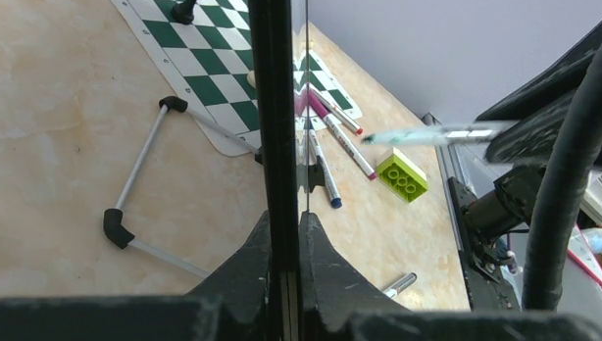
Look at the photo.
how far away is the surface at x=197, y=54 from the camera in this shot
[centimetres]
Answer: approx. 43.7 cm
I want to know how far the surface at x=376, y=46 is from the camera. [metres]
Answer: approx. 0.827 m
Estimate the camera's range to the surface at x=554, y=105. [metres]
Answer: approx. 0.191 m
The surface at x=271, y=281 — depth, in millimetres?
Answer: approx. 89 mm
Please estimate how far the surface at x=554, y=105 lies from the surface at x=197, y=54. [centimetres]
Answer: approx. 34.3 cm
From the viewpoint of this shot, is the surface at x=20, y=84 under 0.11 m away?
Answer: no
